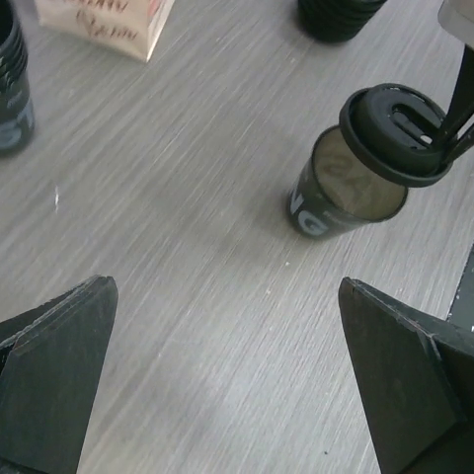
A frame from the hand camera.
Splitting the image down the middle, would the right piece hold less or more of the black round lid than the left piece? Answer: More
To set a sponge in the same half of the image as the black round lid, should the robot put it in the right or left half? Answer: Right
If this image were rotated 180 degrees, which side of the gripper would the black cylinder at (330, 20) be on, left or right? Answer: Left
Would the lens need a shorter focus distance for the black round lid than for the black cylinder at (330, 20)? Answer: Yes
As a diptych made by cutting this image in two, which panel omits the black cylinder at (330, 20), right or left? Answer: Left
